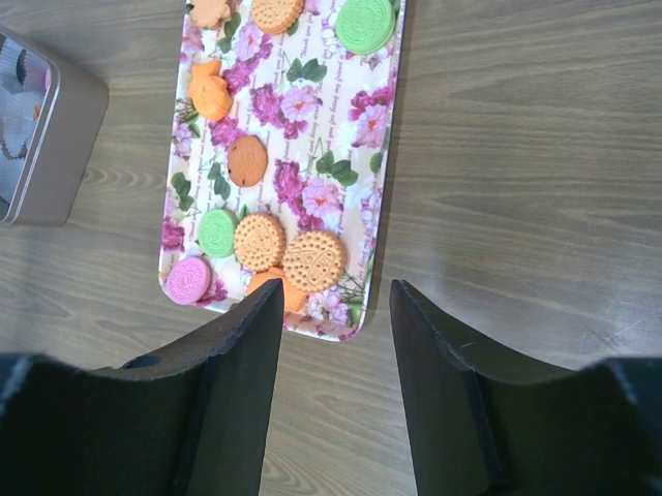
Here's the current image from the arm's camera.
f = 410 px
Sweeping across the image from its left edge, which of the green cookie located at [366, 21] or the pink cookie located at [189, 278] would the gripper draw level with first?
the pink cookie
When the pink cookie located at [189, 278] is spotted after the green cookie located at [366, 21] during a straight side-to-side glance across the photo, toward which side, right or left, is the glance moving?
left
